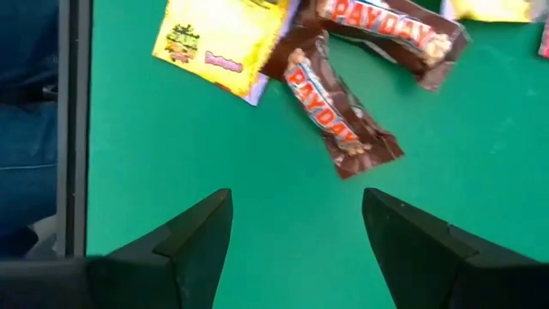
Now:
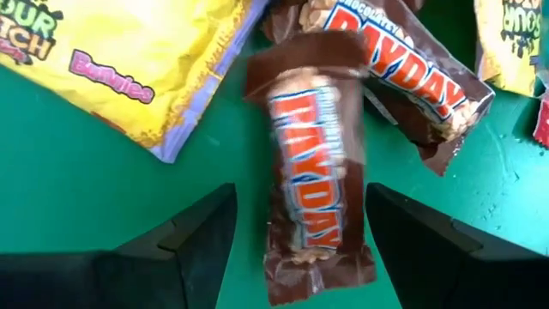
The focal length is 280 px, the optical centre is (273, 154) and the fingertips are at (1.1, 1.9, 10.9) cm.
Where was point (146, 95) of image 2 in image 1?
[239, 68]
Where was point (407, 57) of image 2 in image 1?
[384, 16]
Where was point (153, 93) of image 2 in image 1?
[242, 66]
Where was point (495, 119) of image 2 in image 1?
[500, 46]
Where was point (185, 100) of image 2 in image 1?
[259, 69]
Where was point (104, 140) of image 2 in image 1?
[221, 98]
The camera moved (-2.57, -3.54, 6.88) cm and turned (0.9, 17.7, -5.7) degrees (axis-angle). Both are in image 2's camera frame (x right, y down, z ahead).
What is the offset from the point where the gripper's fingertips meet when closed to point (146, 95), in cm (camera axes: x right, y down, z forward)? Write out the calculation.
In image 1: (239, 68)
Lens distortion: small
With the camera's turn undone = (239, 68) rotated by (-0.9, -17.7, 5.7) degrees = (155, 58)
Disparity in y = 58 - 95 = -37 px
Pixels from centre = 58 - 154 = -96 px
Depth = (focal length * move down - pixels from centre * move ahead) / disparity = (280 * (-3.54) - (-96) * 6.88) / (-37) = (-991.2 - (-660.48)) / (-37) = -330.72 / (-37) = 8.9 cm
Right of the camera = (x - centre x) * depth / focal length = (146 - 273) * 8.9 / 280 = -4.0 cm
Down from the camera = (y - centre y) * depth / focal length = (95 - 154) * 8.9 / 280 = -1.9 cm
Offset = (right, down, depth) - fingertips = (-4.0, -1.9, 8.9) - (1.1, 1.9, 10.9) = (-5.1, -3.8, -2.0) cm
Is that point where the fingertips would close? no
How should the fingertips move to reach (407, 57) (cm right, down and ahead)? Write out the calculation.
In image 1: (384, 16)
Lens distortion: small
With the camera's turn undone = (384, 16) rotated by (-0.9, -17.7, 5.7) degrees = (303, 38)
Disparity in x = 303 - 407 = -104 px
Pixels from centre = 303 - 273 = 30 px
Depth = (focal length * move right - pixels from centre * move ahead) / disparity = (280 * (-2.57) - 30 * 6.88) / (-104) = (-719.6 - 206.4) / (-104) = -926 / (-104) = 8.9 cm
Right of the camera = (x - centre x) * depth / focal length = (407 - 273) * 8.9 / 280 = 4.3 cm
Down from the camera = (y - centre y) * depth / focal length = (57 - 154) * 8.9 / 280 = -3.1 cm
Offset = (right, down, depth) - fingertips = (4.3, -3.1, 8.9) - (1.1, 1.9, 10.9) = (3.2, -5.0, -2.0) cm
Is that point where the fingertips would close? no
